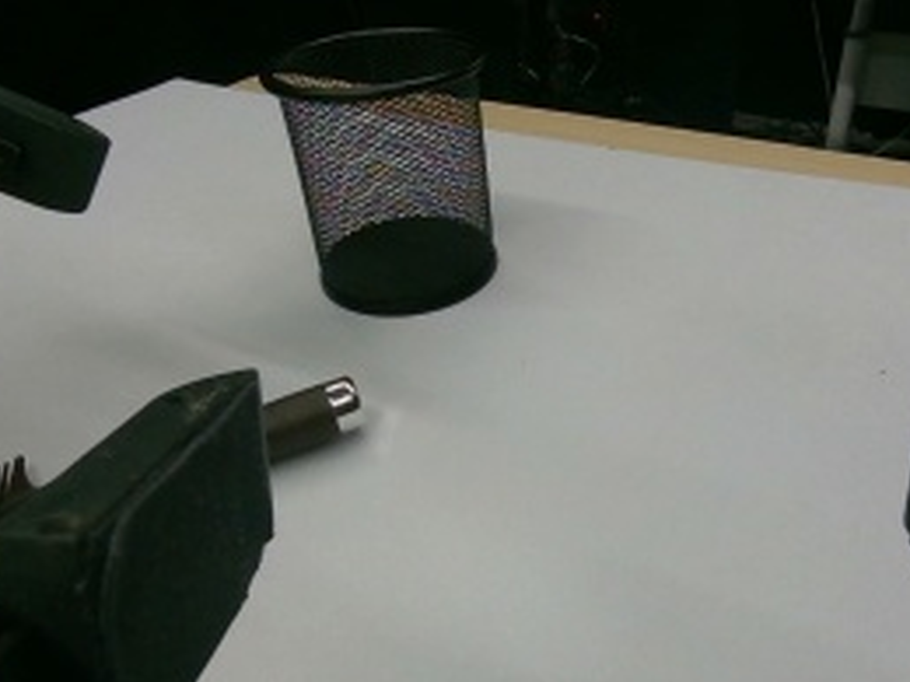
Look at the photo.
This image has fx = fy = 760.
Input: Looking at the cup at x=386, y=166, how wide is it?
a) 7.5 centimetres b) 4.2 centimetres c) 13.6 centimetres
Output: a
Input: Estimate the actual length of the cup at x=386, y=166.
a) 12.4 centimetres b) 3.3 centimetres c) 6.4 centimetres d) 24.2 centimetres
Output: a
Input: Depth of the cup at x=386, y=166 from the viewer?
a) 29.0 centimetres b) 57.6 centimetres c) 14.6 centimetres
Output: a
